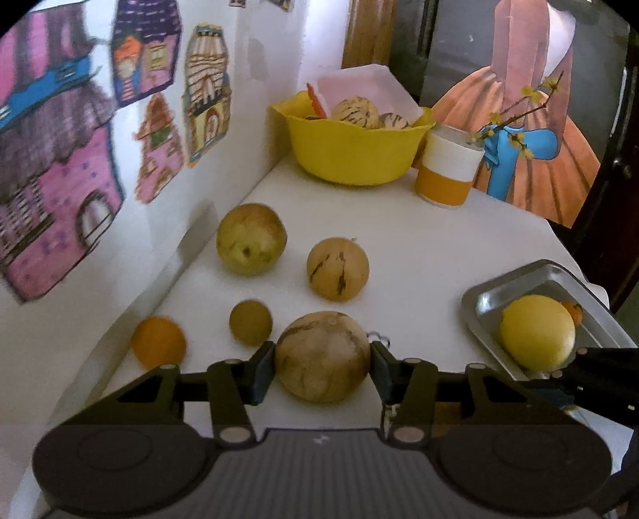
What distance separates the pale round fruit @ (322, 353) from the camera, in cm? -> It's 13.0 cm away.
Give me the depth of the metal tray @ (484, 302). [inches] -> 8.8 in or so.
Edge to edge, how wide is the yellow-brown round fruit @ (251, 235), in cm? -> About 5.0 cm.
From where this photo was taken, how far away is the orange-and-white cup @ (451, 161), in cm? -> Somewhere near 33.0 cm.
